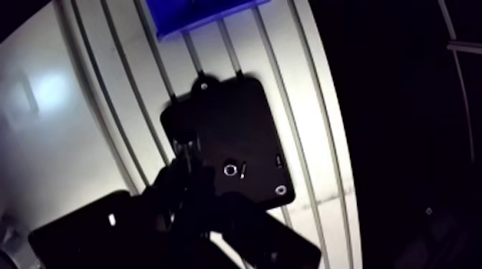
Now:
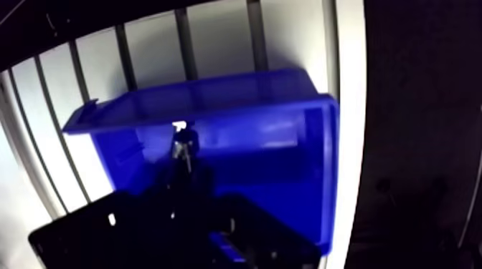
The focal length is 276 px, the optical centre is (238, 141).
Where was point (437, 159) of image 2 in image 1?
[422, 104]
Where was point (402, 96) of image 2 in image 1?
[370, 52]
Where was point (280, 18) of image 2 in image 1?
out of view
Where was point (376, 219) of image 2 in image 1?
[385, 178]
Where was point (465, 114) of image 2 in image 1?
[434, 56]
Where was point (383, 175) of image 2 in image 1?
[377, 131]
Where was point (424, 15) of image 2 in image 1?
out of view
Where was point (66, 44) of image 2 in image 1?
out of view
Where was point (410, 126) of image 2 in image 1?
[387, 79]
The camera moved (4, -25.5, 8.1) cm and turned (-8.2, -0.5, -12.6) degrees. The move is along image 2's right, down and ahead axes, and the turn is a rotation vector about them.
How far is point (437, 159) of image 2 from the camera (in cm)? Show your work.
Match in image 1: (422, 104)
Lens distortion: too large to triangulate
Depth ~ 118.4 cm
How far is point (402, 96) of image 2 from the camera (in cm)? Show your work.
Match in image 1: (370, 52)
Lens distortion: too large to triangulate
Depth ~ 106.7 cm
